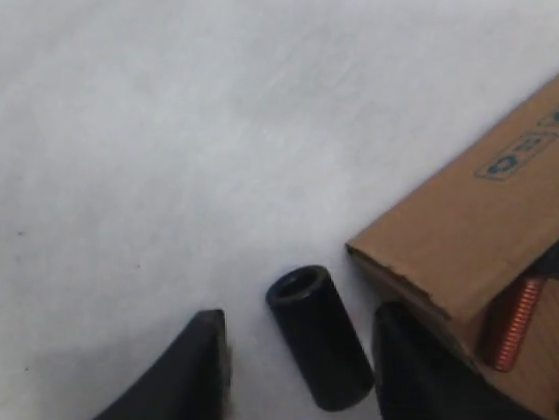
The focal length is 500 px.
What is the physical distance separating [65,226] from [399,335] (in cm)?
8.0

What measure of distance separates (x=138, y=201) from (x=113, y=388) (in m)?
0.049

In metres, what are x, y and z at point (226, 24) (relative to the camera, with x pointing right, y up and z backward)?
(-0.013, 0.045, -0.122)

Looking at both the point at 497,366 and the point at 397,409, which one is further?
the point at 497,366

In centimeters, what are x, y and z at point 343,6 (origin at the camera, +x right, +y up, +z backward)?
(1.6, 5.1, -12.5)

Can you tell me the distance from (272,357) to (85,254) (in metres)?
0.057

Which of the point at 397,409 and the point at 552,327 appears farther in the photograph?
the point at 552,327

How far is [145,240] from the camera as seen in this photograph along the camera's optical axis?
0.127 m

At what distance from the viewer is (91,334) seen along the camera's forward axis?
12.9 cm

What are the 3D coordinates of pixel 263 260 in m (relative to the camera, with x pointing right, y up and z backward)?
(-0.004, -0.014, -0.137)

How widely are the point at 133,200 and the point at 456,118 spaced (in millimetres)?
89

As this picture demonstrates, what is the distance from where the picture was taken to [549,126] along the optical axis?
120 millimetres

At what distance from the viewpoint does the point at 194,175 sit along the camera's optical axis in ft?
0.418

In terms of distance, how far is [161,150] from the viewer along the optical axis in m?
0.124

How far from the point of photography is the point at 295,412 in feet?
0.490

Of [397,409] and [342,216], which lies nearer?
[397,409]

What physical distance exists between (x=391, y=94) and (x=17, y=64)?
8.9 cm

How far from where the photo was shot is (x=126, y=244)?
126mm

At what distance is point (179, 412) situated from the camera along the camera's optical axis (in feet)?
0.257

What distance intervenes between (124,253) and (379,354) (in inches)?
2.57

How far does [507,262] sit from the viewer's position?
8.7cm
